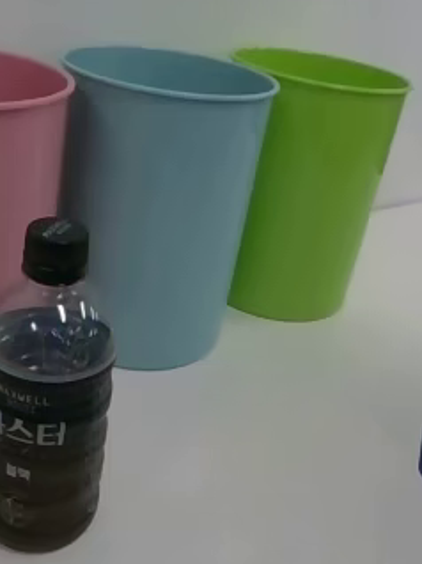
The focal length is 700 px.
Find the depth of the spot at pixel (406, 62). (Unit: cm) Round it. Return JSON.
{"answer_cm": 82}
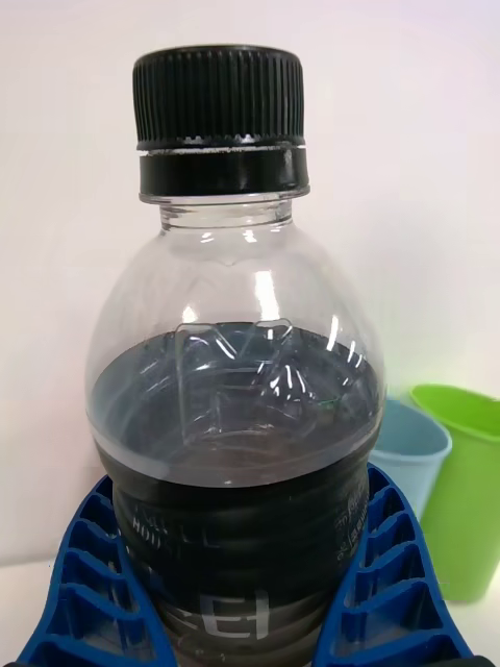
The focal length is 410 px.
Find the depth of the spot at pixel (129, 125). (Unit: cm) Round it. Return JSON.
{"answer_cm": 35}
